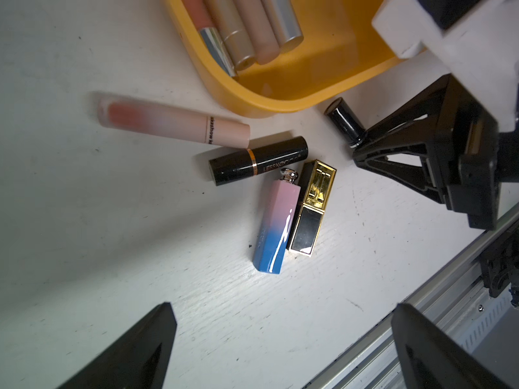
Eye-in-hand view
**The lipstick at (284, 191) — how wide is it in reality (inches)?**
Just about 0.9 in.

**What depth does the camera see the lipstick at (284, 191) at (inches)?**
I'd estimate 6.9 in.

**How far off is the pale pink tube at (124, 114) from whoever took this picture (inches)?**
Roughly 5.3 in from the viewpoint.

